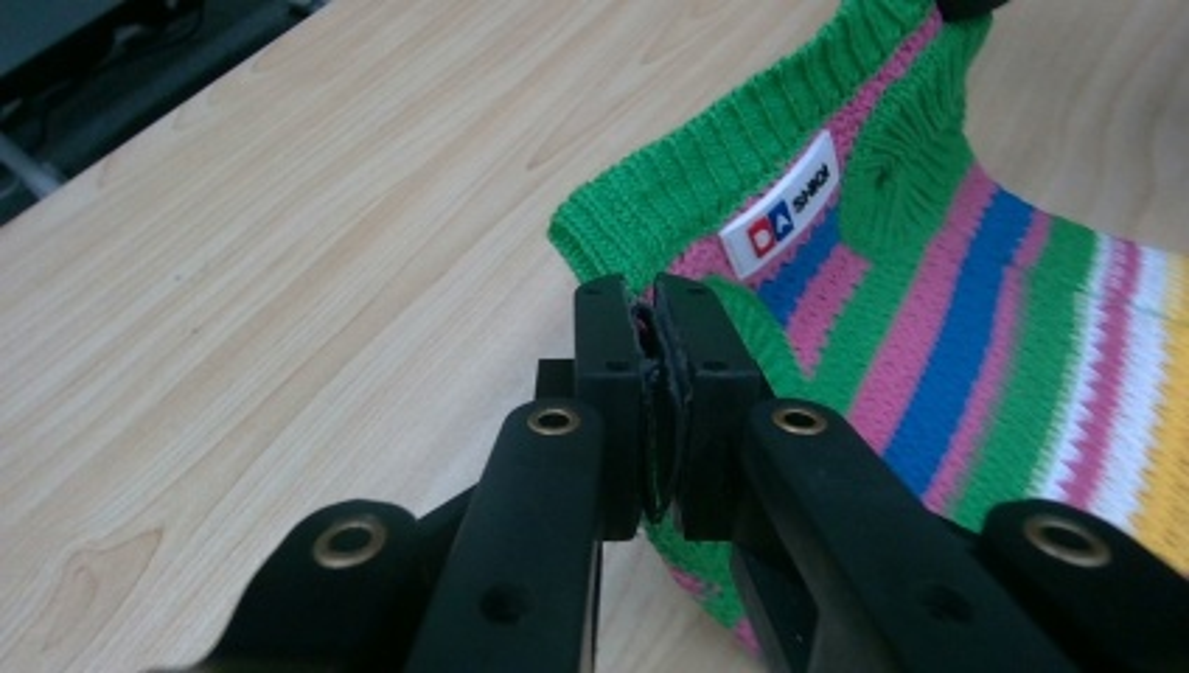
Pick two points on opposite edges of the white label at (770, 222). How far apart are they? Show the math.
Real span ~ 4.1 cm
Edge pixels: (730, 263), (838, 156)
Apparent span = sqrt((838 - 730)**2 + (263 - 156)**2) = 152 px
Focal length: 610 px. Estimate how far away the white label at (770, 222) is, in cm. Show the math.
Distance = focal length * real span / apparent span = 610 * 4.1 / 152 = 16.5 cm
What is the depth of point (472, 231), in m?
0.228
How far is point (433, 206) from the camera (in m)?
0.238
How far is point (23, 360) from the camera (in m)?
0.221
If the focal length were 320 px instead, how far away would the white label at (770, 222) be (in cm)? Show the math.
Distance = focal length * real span / apparent span = 320 * 4.1 / 152 = 8.6 cm
